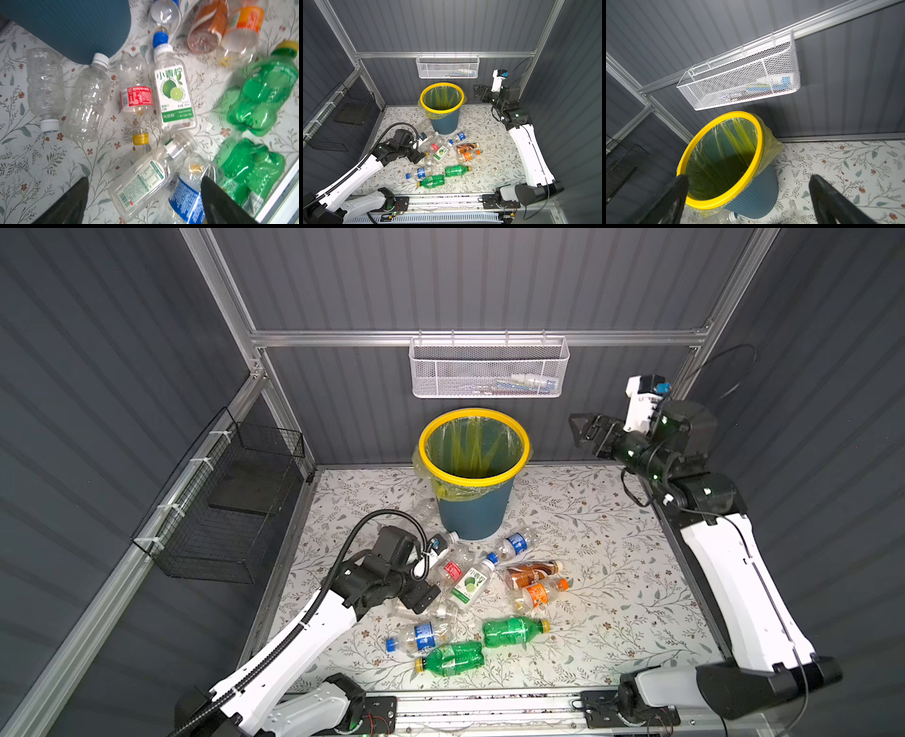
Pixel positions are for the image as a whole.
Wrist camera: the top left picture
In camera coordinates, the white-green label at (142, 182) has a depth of 18.8 cm.
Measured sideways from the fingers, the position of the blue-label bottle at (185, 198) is 6.2 cm to the right.
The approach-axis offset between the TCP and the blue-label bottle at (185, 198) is 4.9 cm.
